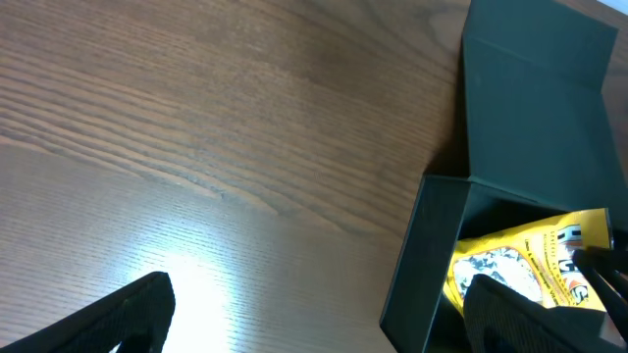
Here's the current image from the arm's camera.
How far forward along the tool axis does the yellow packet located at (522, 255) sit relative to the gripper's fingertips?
roughly 0.181 meters

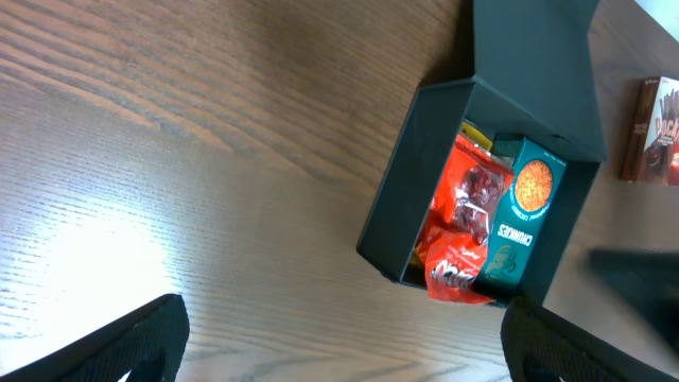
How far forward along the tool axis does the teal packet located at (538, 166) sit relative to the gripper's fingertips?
roughly 0.277 meters

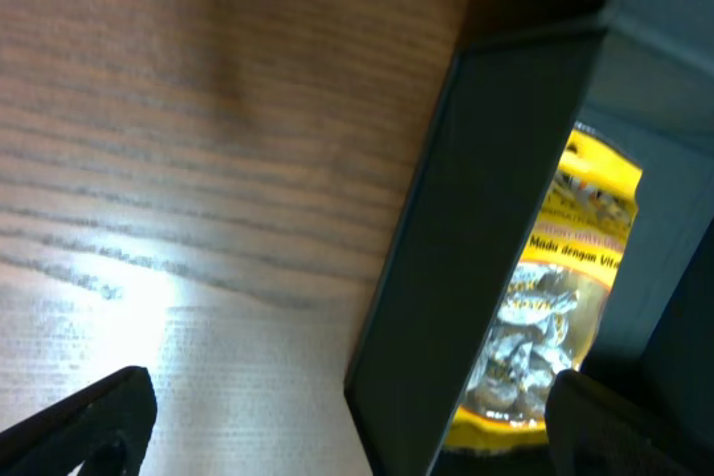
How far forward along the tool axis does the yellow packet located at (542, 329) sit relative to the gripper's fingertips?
roughly 0.089 meters

